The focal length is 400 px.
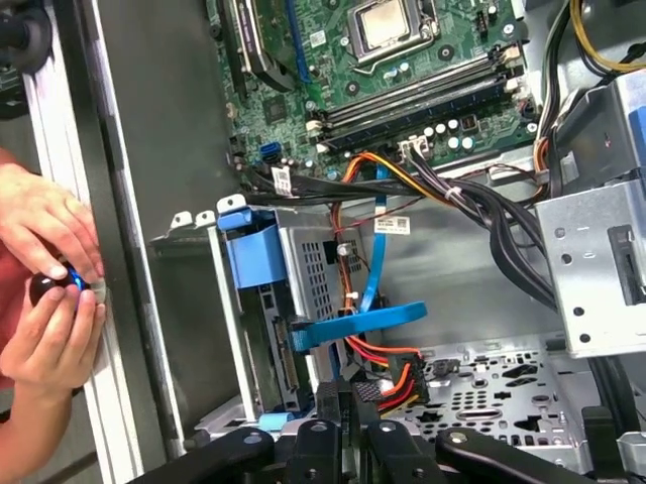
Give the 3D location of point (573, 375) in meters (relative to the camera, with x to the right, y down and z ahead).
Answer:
(0.144, 0.073, 0.225)

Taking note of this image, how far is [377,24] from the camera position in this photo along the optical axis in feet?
1.027

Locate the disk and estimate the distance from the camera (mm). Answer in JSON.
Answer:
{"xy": [252, 258], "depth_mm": 206}

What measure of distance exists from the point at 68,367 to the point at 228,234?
1.176 feet

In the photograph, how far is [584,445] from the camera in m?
0.146

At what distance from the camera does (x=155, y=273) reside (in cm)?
23.4

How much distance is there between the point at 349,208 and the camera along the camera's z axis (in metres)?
0.347

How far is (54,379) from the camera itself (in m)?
0.442

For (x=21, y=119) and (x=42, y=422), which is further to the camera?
(x=21, y=119)

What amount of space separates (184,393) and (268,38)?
0.812ft

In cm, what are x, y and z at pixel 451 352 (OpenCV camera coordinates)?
(10.4, 8.4, 31.9)

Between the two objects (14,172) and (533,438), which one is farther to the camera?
(14,172)

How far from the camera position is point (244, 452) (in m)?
0.097

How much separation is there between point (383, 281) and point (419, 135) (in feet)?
0.404

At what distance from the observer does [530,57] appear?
284mm

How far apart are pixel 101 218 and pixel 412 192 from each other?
0.190 meters

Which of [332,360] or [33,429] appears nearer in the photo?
[332,360]

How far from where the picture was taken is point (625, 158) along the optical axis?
150 mm

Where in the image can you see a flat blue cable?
[367, 321]
